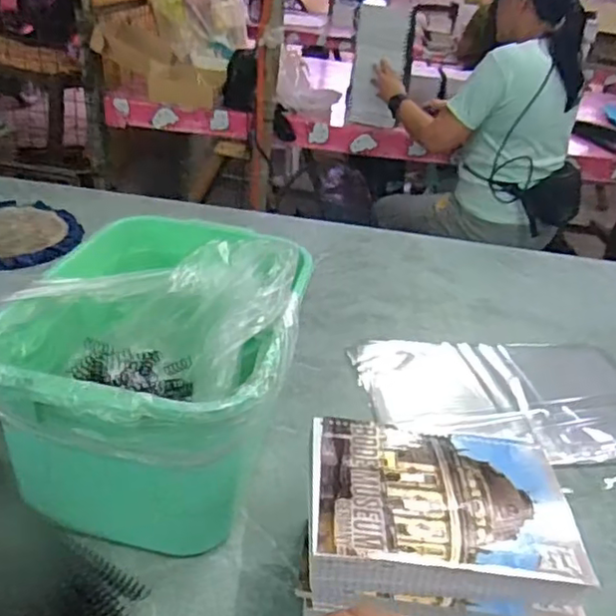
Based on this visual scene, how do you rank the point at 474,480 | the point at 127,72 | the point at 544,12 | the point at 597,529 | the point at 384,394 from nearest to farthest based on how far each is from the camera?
the point at 474,480, the point at 597,529, the point at 384,394, the point at 544,12, the point at 127,72

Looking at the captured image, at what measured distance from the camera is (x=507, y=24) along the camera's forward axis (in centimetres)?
180.7

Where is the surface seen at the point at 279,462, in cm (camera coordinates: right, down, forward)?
(-3.1, 16.7, 67.7)

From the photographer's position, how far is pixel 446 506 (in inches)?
19.47

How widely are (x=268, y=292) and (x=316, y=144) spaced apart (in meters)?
1.64

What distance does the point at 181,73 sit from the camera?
2349mm

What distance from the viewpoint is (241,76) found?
2.31 m

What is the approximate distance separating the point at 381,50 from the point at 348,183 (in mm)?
713

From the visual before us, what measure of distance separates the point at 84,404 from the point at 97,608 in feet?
0.60

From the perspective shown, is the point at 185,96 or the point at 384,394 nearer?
the point at 384,394

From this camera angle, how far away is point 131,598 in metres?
0.52

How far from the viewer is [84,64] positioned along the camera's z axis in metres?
2.19

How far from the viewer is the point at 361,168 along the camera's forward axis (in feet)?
8.84

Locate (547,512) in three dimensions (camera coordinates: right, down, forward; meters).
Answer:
(0.187, 0.160, 0.498)

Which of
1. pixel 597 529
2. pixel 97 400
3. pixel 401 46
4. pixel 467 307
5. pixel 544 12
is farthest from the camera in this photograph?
pixel 401 46

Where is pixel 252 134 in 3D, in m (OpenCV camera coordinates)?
(-0.187, -0.586, 2.131)

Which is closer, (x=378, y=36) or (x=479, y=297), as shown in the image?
(x=479, y=297)

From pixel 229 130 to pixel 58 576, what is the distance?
6.064ft

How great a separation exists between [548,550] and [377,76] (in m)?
1.90

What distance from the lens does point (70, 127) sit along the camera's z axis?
233.9 cm

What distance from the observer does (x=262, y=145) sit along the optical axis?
2117 millimetres

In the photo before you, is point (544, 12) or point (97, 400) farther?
point (544, 12)

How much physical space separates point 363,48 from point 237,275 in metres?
1.73
